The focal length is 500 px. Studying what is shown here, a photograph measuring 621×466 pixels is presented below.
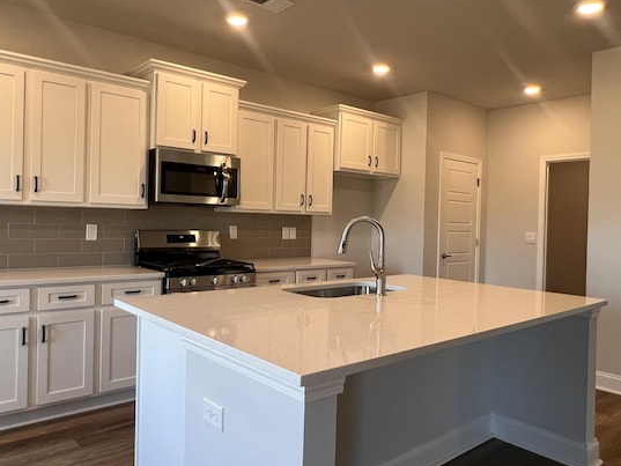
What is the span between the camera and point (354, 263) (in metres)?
4.99

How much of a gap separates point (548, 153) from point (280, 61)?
10.4 ft

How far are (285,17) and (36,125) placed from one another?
5.78 feet

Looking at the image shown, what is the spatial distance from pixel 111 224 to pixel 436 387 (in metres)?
2.51

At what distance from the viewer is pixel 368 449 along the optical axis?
88.0 inches

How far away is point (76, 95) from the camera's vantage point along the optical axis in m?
3.15

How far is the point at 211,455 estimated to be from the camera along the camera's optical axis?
1.65 m

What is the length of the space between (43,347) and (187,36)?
240 centimetres

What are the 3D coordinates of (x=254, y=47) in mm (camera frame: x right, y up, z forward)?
(-447, 1487, 3940)

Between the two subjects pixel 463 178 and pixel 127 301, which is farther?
pixel 463 178

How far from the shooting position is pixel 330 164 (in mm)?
4788

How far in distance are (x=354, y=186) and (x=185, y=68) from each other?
2.47 m

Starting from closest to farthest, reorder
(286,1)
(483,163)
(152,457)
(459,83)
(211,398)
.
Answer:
(211,398) → (152,457) → (286,1) → (459,83) → (483,163)

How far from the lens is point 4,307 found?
2745 mm

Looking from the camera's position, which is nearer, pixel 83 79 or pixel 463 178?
pixel 83 79

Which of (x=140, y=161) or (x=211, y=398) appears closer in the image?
(x=211, y=398)

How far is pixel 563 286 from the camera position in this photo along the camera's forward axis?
22.8 ft

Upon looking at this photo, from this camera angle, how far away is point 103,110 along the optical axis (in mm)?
3269

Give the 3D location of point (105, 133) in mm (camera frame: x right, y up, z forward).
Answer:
(-1386, 673, 3289)

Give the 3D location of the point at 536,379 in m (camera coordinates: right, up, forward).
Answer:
(1.24, -0.81, 2.84)

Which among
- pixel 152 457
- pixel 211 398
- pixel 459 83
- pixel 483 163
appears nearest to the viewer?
pixel 211 398

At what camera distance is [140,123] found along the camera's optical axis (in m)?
3.44

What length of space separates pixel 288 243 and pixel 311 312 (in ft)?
9.58
